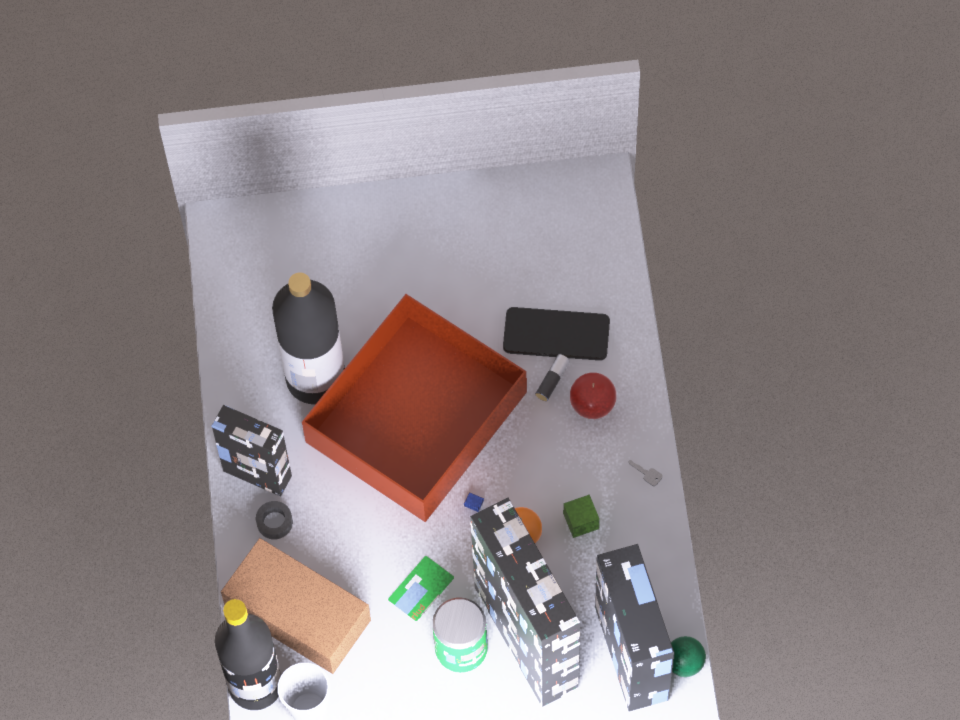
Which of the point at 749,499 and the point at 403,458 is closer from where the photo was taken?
the point at 403,458

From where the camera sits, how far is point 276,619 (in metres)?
4.129

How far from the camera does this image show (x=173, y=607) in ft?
16.389

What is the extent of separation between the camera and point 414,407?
170.44 inches

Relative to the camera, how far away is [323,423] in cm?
432.2

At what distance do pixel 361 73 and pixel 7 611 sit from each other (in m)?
1.185

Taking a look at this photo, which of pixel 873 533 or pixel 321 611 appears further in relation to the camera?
pixel 873 533

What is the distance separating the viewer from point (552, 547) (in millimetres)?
4236

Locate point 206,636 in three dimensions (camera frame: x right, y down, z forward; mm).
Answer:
(-456, 461, 4972)

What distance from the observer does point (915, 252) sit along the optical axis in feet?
17.213

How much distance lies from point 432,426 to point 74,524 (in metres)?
0.988

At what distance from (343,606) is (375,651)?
8.9cm

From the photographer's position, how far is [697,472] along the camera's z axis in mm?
5078

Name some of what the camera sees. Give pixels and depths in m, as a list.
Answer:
- box (298, 605): 4.137 m
- can (460, 635): 4.067 m

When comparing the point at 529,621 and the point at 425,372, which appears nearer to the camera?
the point at 529,621

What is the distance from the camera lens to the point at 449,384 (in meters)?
4.344

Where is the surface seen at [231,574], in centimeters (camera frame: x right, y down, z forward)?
(-35.3, 30.4, 422.9)

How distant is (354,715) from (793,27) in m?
1.867
